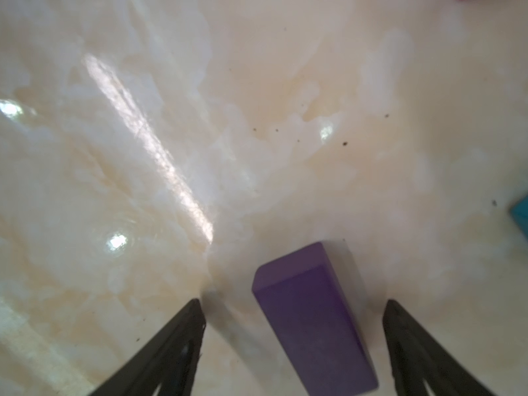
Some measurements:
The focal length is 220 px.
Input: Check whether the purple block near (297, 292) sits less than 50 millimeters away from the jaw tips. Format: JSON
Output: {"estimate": true}
